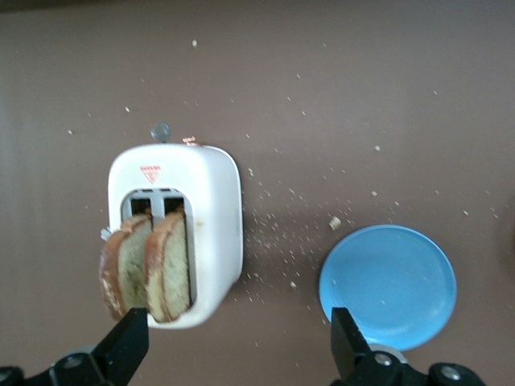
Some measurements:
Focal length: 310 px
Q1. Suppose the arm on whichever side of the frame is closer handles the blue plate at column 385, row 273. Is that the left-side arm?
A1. no

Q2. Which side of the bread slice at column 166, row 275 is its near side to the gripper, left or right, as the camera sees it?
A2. right

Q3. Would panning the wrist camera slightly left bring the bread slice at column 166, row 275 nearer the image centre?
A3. yes

